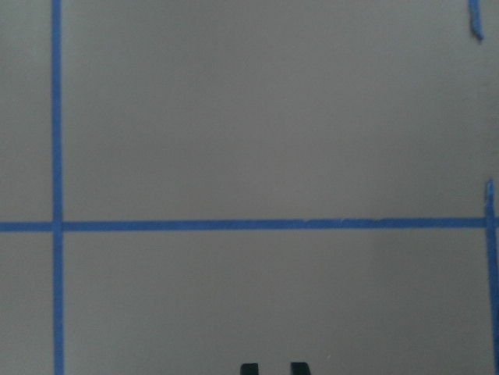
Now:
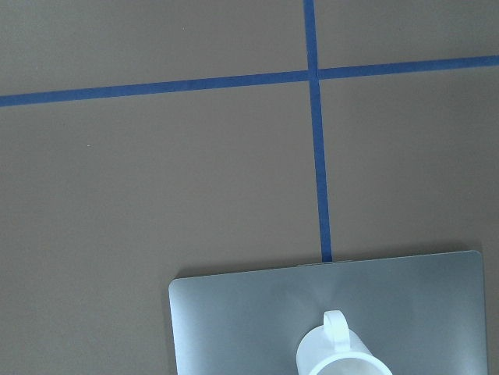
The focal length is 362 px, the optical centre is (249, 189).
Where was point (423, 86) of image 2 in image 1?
[170, 246]
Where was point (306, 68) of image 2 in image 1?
[53, 219]
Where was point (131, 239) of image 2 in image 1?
out of view
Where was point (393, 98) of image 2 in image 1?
[138, 255]
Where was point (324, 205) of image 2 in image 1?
[60, 362]
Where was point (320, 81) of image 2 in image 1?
[66, 233]
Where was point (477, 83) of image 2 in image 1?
[226, 247]
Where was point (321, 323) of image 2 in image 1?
out of view
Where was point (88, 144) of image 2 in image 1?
out of view
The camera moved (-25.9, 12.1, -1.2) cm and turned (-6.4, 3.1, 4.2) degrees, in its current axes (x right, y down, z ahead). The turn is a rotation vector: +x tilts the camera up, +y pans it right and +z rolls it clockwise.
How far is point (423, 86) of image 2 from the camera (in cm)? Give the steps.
In image 1: (170, 246)
Lens distortion: small
Corrected for the turn = (170, 246) rotated by (6.4, -3.1, -4.2) degrees = (153, 212)
Disparity in x = 153 - 423 = -270 px
Pixels from centre = 153 - 249 = -96 px
Depth = (focal length × move right - pixels from centre × move ahead) / disparity = (362 × (-25.9) - (-96) × (-1.2)) / (-270) = (-9375.8 - 115.2) / (-270) = -9491 / (-270) = 35.2 cm
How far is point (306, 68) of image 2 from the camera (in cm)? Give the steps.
In image 1: (53, 219)
Lens distortion: small
Corrected for the turn = (53, 219) rotated by (6.4, -3.1, -4.2) degrees = (29, 194)
Disparity in x = 29 - 306 = -277 px
Pixels from centre = 29 - 249 = -220 px
Depth = (focal length × move right - pixels from centre × move ahead) / disparity = (362 × (-25.9) - (-220) × (-1.2)) / (-277) = (-9375.8 - 264) / (-277) = -9639.8 / (-277) = 34.8 cm
